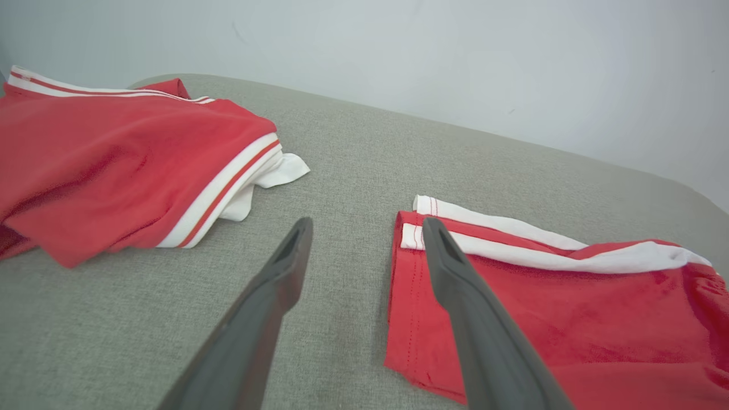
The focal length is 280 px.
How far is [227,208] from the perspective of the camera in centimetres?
18.5

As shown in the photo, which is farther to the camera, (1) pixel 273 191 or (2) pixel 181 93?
(2) pixel 181 93

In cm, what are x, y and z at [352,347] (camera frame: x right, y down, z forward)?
(-0.5, 8.6, 15.7)

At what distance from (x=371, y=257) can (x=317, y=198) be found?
6.6 cm

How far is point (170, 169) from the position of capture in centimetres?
17.9

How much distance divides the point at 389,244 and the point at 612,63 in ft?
2.079

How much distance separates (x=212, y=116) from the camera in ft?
0.664

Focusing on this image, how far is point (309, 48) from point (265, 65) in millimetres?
92

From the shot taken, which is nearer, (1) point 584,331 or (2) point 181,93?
(1) point 584,331

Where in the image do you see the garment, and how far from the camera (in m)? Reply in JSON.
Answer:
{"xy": [570, 319], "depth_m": 0.181}

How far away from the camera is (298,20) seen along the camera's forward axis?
478 millimetres

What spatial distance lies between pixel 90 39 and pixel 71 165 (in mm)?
552

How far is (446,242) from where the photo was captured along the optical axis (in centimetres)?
8.8

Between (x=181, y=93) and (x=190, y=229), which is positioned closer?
(x=190, y=229)

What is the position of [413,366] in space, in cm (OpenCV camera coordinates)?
(2.7, 9.1, 14.5)

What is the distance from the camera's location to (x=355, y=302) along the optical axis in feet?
0.567

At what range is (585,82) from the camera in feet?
1.774

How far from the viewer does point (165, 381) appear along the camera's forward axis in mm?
131
